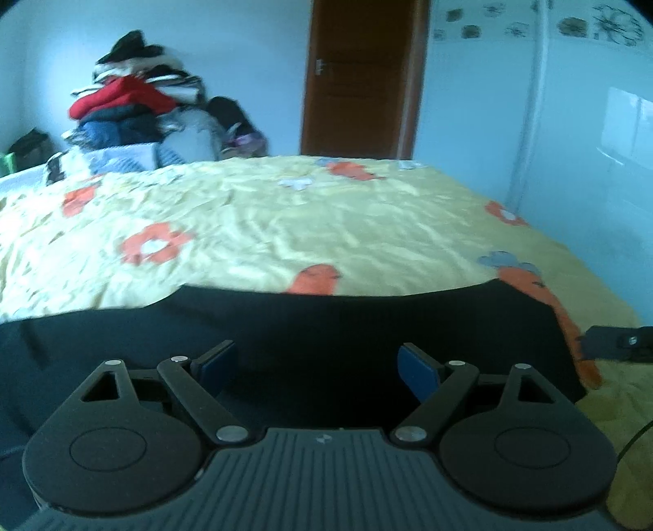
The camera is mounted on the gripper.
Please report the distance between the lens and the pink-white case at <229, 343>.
I can't see the pink-white case here.
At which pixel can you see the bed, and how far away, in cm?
<265, 229>, 37.3 cm
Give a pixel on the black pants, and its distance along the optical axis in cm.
<327, 327>, 21.7 cm
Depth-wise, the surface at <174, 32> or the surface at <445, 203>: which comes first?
That's the surface at <445, 203>.
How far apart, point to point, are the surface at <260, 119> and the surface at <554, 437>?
Around 251.5 cm.
